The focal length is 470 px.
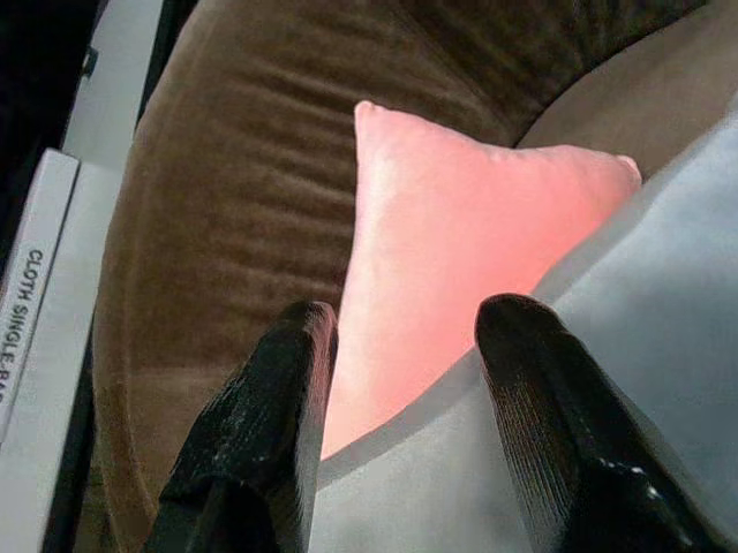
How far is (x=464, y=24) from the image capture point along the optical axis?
0.454 meters

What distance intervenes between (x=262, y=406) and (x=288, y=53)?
454 mm

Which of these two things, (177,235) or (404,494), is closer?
(404,494)

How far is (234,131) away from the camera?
1.489ft

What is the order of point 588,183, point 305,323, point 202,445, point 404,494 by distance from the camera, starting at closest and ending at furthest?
point 202,445 → point 305,323 → point 404,494 → point 588,183

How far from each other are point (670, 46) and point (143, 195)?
1.742ft

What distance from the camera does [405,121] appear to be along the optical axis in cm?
39.7

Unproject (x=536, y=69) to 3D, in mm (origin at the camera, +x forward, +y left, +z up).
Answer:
(477, -169, 213)

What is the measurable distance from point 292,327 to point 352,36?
43.9 cm

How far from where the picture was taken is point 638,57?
467 millimetres

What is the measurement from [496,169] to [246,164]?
23.5cm

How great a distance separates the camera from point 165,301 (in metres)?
0.444

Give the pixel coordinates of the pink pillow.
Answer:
[460, 242]

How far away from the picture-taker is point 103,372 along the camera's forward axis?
18.06 inches

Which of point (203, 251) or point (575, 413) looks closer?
point (575, 413)

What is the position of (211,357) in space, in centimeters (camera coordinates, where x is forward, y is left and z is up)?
(43.2, 14.8, -7.5)

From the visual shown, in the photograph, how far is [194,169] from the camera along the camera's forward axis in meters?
0.454

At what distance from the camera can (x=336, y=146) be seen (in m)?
0.460
